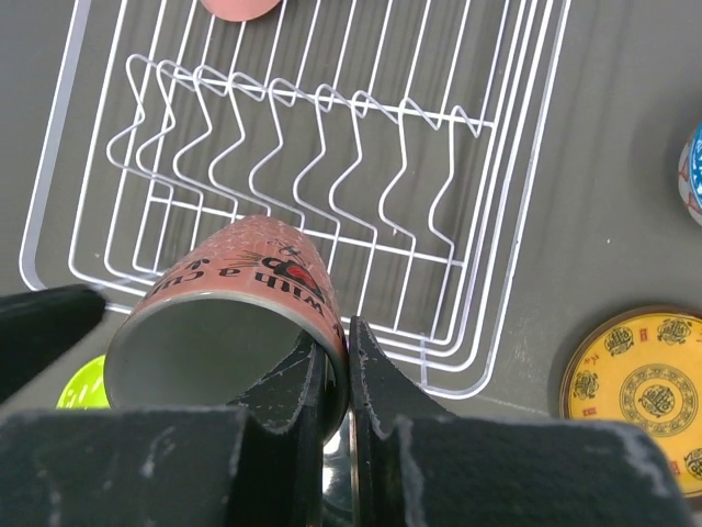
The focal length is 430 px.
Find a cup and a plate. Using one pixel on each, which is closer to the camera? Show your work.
Cup: pixel (225, 315), depth ~ 16.9 cm
Plate: pixel (634, 372), depth ~ 32.8 cm
Compare the depths: 16.9 < 32.8
Closer: cup
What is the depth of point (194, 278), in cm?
11.5
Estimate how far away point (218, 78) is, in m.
0.377
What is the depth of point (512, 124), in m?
0.348
